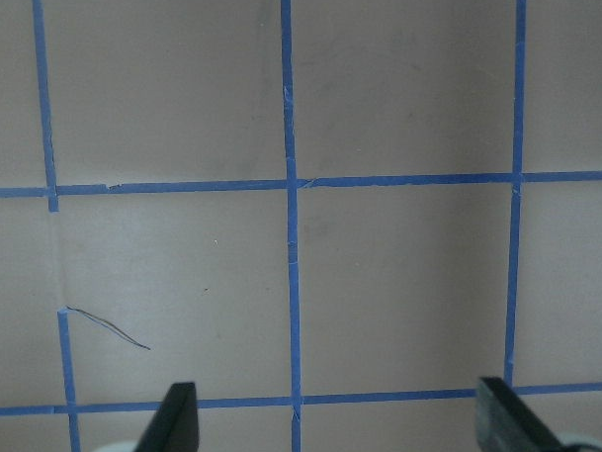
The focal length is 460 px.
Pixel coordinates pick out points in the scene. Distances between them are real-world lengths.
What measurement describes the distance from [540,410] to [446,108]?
36.0 cm

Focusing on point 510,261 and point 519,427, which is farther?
point 510,261

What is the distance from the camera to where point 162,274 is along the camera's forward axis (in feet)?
1.593

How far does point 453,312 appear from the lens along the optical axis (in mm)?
501

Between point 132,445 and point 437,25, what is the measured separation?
0.556 m

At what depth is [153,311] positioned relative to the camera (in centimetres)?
49.1

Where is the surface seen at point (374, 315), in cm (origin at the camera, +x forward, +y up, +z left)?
(49.9, -9.7, -8.0)

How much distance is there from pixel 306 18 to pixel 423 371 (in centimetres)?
39.6

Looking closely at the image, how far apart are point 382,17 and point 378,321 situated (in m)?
0.317

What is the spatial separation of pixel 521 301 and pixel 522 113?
0.665 ft

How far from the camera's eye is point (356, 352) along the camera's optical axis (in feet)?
1.656

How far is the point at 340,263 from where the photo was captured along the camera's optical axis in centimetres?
49.0

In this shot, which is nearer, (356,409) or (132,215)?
(132,215)

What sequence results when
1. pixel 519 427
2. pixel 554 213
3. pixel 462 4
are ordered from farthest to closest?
pixel 554 213 > pixel 462 4 > pixel 519 427

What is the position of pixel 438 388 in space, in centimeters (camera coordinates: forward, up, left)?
(51.4, -18.2, -15.4)

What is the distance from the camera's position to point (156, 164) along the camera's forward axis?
0.469 meters

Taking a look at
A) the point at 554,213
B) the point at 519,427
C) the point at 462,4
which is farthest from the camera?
the point at 554,213

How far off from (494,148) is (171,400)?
441 millimetres

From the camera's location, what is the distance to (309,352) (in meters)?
0.503

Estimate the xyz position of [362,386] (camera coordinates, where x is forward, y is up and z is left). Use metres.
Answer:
(0.511, -0.179, -0.068)

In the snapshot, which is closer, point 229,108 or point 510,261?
point 229,108

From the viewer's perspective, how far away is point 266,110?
465 millimetres

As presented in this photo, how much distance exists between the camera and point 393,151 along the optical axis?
0.475 m
